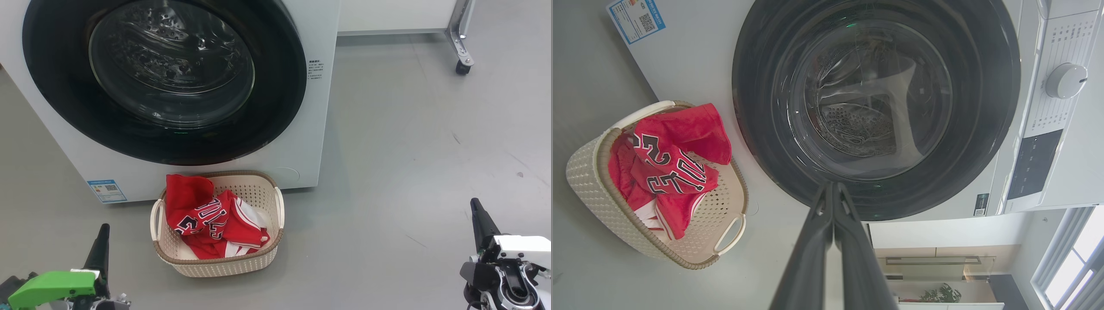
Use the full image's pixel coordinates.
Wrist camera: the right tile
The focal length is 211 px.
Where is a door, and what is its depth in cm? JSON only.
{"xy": [759, 129], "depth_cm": 37.2}
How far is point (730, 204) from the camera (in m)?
0.447
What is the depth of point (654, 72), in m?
0.324
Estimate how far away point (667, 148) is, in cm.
29.7
